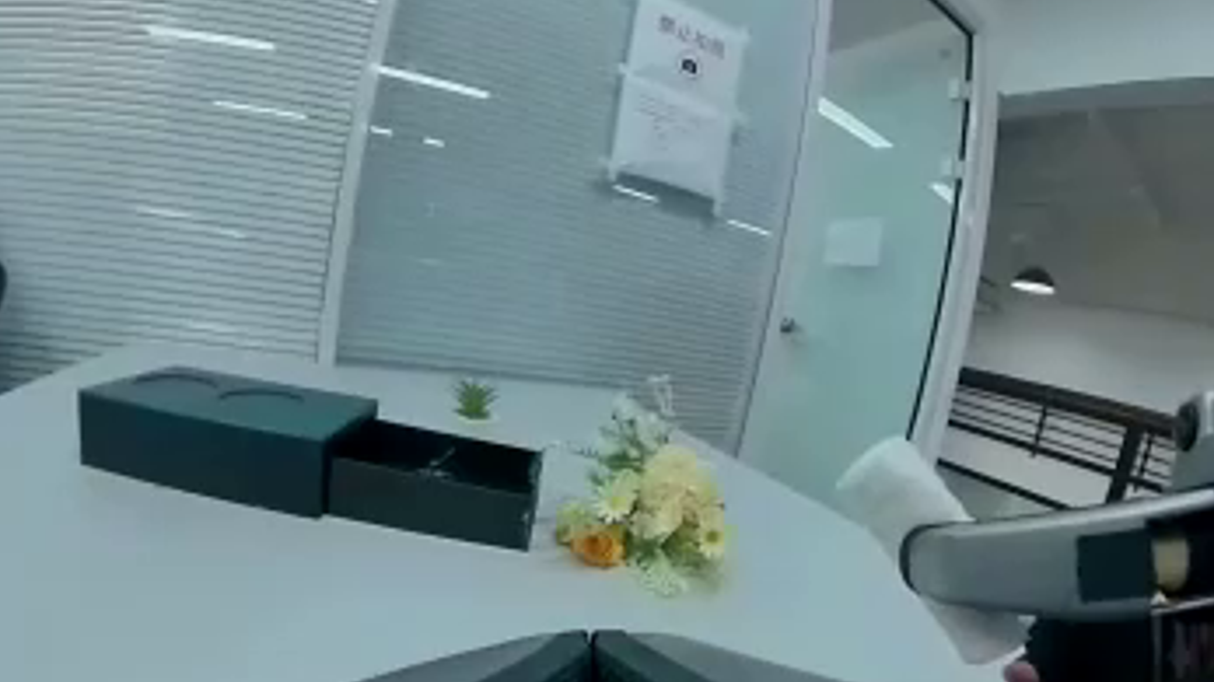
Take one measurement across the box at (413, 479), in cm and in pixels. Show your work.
Real span ~ 16.6 cm
Opposite edges: (334, 464), (533, 502)
Apparent span = sqrt((533 - 334)**2 + (502 - 464)**2) = 203 px
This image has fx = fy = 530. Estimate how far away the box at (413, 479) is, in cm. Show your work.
Depth = focal length * real span / apparent span = 530 * 16.6 / 203 = 43.3 cm
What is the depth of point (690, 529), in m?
0.420
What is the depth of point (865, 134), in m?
1.638
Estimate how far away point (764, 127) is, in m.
1.337
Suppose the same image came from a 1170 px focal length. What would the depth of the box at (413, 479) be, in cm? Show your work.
Depth = focal length * real span / apparent span = 1170 * 16.6 / 203 = 95.7 cm
